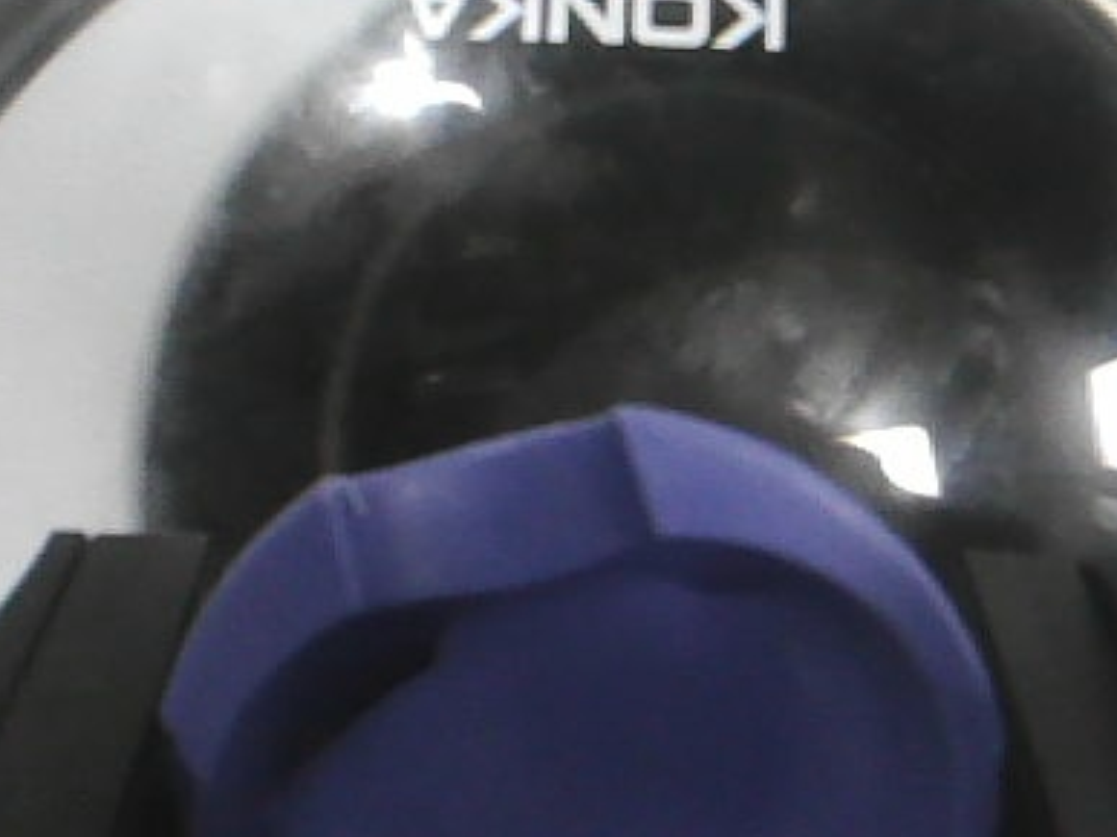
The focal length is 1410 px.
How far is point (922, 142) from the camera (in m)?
0.205
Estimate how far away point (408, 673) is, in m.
0.089
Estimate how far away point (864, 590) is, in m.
0.087
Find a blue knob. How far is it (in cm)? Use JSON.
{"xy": [561, 720], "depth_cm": 9.0}
